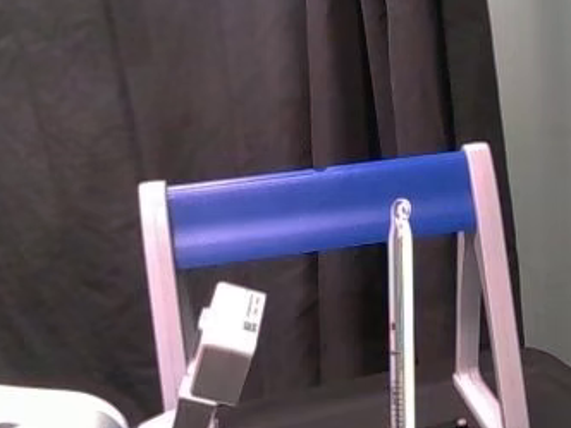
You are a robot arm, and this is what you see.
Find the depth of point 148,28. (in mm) 1226 mm.
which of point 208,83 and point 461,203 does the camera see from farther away That would be point 208,83.
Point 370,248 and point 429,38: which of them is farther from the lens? Farther: point 370,248
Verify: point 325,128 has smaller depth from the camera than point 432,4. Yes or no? no
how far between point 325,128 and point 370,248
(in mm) roughly 208 mm
